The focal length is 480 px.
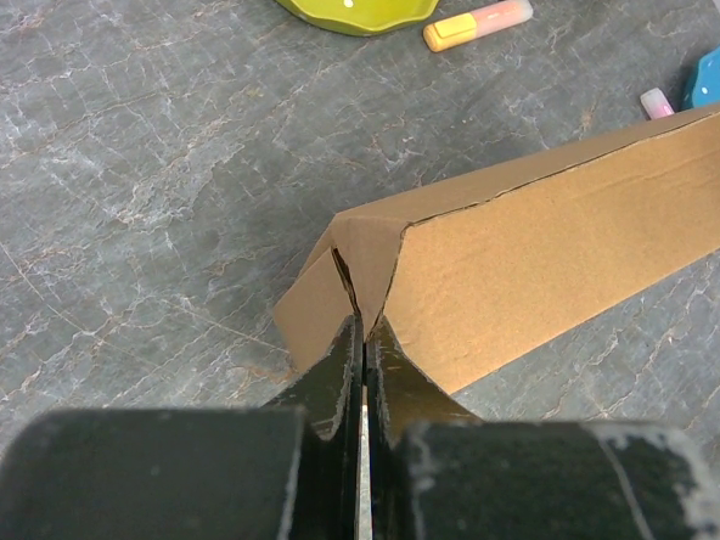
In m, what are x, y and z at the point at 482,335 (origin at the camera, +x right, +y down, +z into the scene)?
(0.043, 0.023, 0.168)

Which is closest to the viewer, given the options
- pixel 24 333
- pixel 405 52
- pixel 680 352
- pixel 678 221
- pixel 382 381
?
pixel 382 381

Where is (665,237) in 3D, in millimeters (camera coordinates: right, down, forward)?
(134, -14, 204)

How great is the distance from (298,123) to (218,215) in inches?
3.68

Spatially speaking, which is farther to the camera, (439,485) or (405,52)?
(405,52)

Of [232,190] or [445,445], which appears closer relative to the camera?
[445,445]

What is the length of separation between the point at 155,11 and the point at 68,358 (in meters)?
0.245

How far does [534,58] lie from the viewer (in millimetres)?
438

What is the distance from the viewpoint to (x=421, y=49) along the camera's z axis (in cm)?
40.2

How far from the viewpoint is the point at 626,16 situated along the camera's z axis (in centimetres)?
48.8

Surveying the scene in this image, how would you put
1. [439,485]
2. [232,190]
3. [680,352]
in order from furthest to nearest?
[680,352]
[232,190]
[439,485]

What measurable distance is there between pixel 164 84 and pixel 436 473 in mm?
361

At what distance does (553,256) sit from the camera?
18.3cm

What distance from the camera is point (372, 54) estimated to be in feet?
1.269

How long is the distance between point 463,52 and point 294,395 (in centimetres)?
40.5

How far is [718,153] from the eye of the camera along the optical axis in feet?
0.729

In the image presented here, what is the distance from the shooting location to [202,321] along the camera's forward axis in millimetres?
312

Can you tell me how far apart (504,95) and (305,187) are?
0.676 ft

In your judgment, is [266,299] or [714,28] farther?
[714,28]

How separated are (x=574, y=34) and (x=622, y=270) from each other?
36.8 cm

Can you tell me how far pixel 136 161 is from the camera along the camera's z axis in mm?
318

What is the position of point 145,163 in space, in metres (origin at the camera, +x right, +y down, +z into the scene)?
(-0.143, -0.071, 0.319)

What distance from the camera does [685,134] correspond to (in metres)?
0.216
